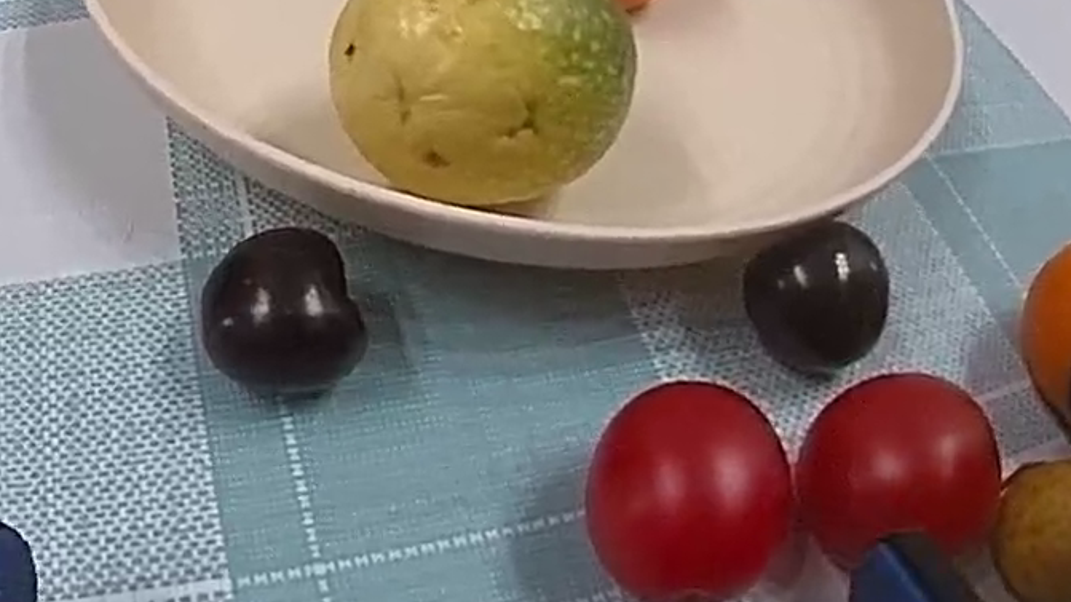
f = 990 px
Determine whether the black fruit @ (283, 329) is wider than 10 mm. True or false?
=> true
How far away from the viewer does the cream plate @ (805, 48) sit (mm)?
=> The depth is 237 mm.
Estimate the distance that separates the large green-yellow fruit @ (478, 48) and the black fruit @ (283, 329). Measure in mm.
=> Straight line: 54 mm.
